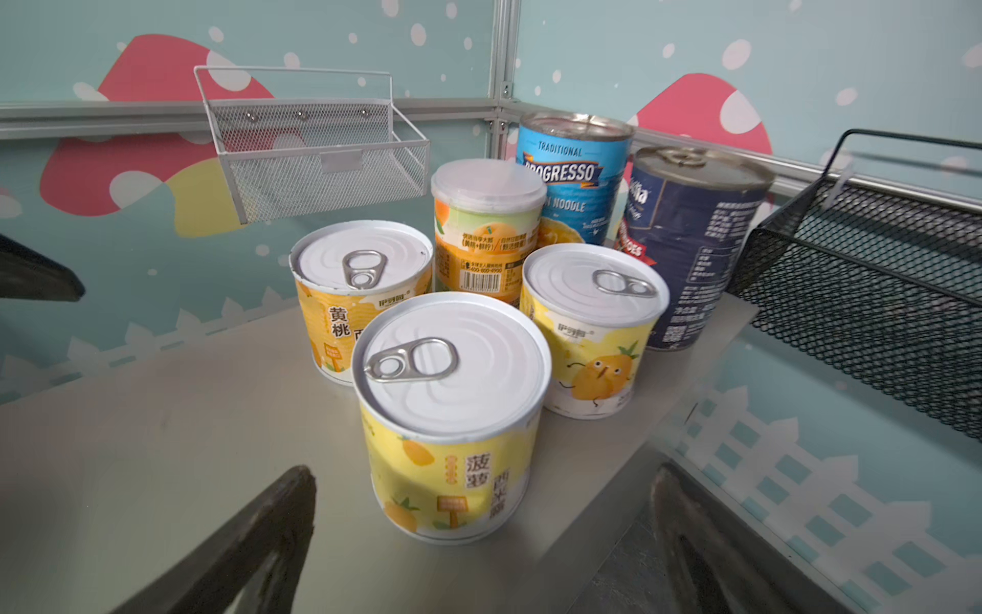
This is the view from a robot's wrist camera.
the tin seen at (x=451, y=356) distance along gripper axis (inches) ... 1.8
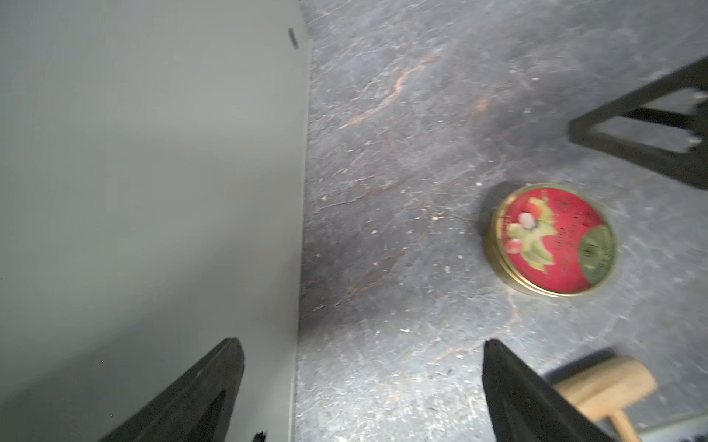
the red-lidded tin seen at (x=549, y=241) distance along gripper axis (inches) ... 5.0
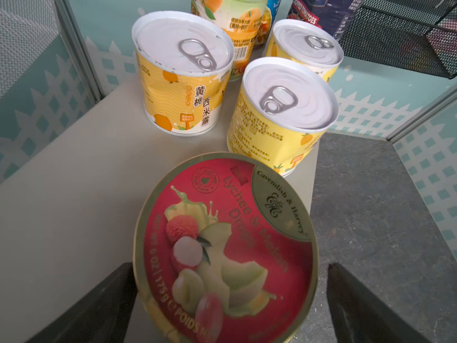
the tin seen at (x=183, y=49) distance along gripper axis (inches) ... 4.0
